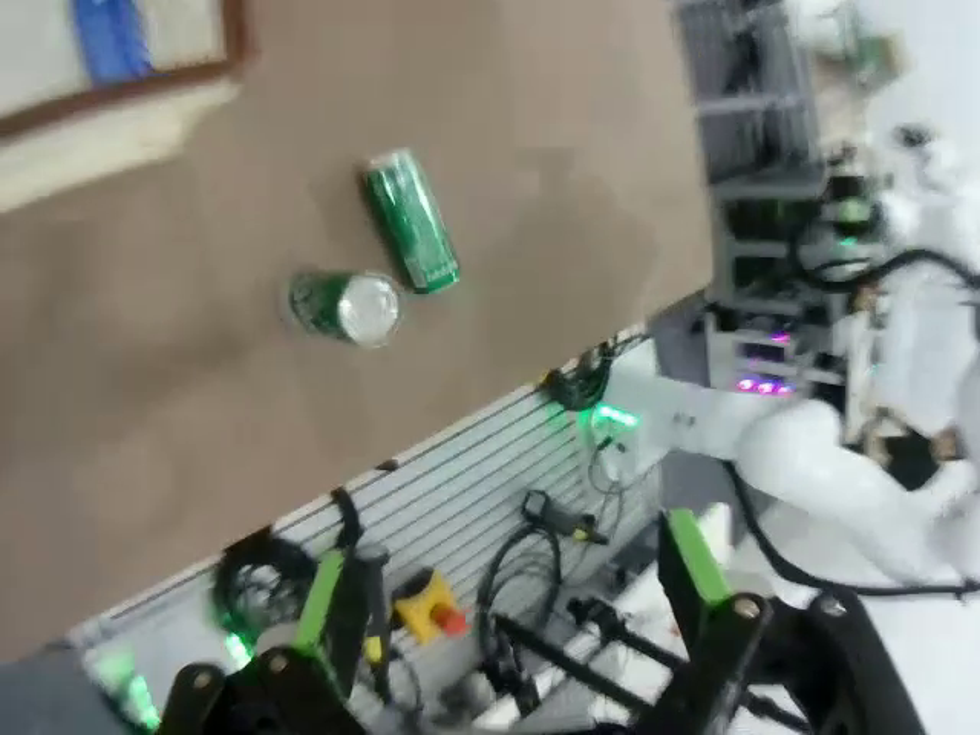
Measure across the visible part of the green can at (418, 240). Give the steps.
Real size ≈ 14.0 cm
Edge pixels: (384, 155), (438, 290)
Size in pixels = √((438 − 384)² + (290 − 155)²) = 145 px
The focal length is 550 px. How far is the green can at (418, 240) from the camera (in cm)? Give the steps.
Depth = focal length × real size ÷ size in pixels = 550 × 14.0 ÷ 145 = 53.1 cm
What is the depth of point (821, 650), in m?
0.083
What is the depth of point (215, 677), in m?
0.090
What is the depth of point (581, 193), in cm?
67.2
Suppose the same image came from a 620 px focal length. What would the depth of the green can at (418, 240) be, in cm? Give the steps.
Depth = focal length × real size ÷ size in pixels = 620 × 14.0 ÷ 145 = 59.9 cm
